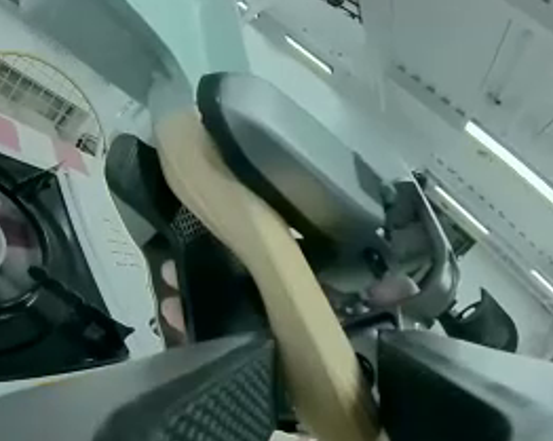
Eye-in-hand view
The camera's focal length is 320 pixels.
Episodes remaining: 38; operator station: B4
Question: What's the distance from my viewpoint to the light wooden handle at (x=281, y=317)? Give it in feet. Leave out the unit.
Answer: 0.3

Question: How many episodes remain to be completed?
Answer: 38 episodes

Question: is the camera less than 15 feet away from the surface at (x=507, y=127)
Answer: Yes.

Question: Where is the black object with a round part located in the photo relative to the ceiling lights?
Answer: The black object with a round part is to the left of the ceiling lights.

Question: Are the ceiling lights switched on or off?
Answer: Switched on

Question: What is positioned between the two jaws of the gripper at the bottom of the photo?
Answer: A light wooden handle

